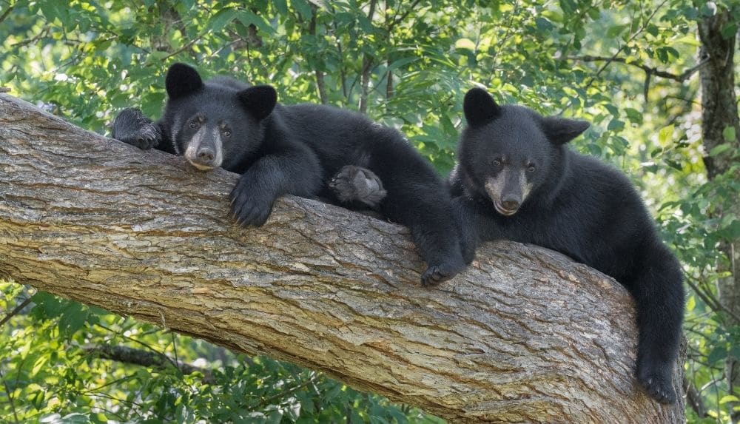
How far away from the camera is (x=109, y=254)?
7492mm

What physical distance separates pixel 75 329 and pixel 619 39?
10.1 meters

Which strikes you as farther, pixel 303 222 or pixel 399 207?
pixel 399 207

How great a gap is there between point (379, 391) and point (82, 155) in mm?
2057

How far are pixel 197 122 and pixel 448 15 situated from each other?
5816 mm

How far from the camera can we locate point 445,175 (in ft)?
43.4

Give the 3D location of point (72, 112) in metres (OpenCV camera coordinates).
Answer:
(-2.70, -0.90, 13.87)

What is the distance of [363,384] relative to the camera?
8.35m

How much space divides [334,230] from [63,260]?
1.59 m

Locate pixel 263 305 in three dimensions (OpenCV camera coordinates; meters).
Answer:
(-0.55, 0.48, 7.83)

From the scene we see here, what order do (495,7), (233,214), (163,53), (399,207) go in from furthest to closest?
(495,7), (163,53), (399,207), (233,214)

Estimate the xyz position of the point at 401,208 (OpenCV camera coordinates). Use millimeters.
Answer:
(202, -24, 9805)

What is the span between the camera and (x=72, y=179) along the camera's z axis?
299 inches

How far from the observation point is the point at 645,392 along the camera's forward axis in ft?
27.9

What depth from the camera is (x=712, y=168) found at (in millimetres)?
17344

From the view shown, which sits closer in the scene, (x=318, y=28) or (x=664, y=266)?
(x=664, y=266)

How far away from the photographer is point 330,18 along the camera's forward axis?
582 inches

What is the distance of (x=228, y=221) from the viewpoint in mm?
7887

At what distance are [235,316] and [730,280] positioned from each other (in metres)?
10.6

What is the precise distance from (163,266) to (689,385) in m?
9.34

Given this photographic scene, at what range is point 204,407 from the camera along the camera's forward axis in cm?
1083

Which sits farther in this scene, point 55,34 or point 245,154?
point 55,34

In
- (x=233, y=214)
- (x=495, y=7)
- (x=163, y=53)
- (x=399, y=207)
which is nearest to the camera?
(x=233, y=214)
